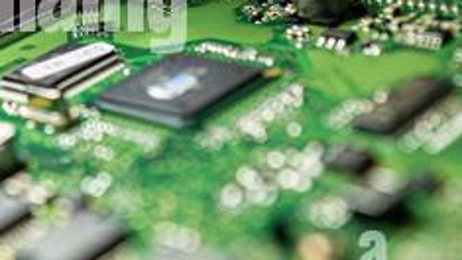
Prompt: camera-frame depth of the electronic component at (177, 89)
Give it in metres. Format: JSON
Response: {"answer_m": 0.296}

